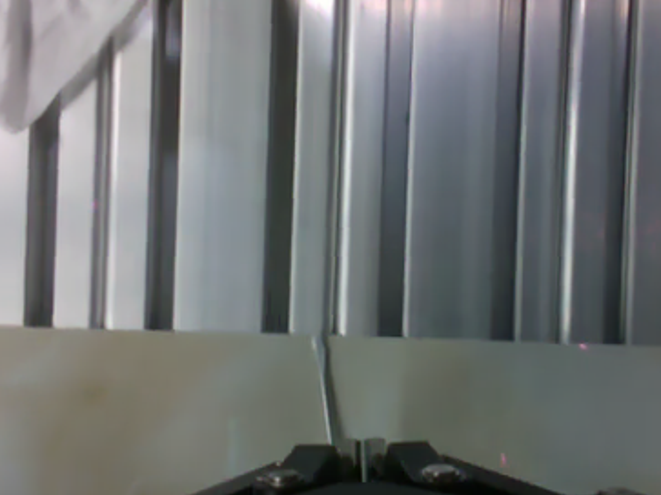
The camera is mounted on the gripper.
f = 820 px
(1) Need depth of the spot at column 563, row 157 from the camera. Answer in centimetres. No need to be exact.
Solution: About 29 centimeters.
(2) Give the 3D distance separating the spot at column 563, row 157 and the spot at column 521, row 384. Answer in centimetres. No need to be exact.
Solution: About 8 centimeters.
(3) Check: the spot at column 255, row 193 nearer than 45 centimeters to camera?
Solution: Yes.
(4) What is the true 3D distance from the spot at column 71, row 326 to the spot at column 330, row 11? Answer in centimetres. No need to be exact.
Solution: About 14 centimeters.
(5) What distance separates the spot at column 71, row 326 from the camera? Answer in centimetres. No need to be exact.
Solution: About 29 centimeters.
